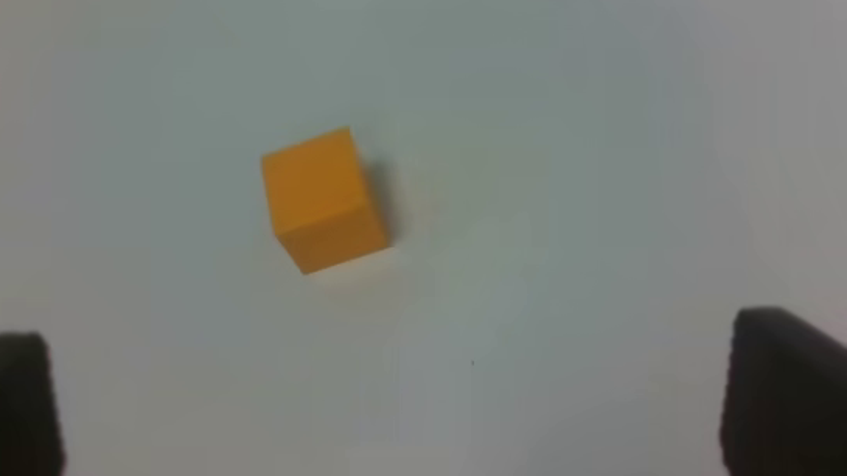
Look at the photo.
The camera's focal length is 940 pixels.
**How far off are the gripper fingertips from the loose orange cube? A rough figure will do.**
26 cm.

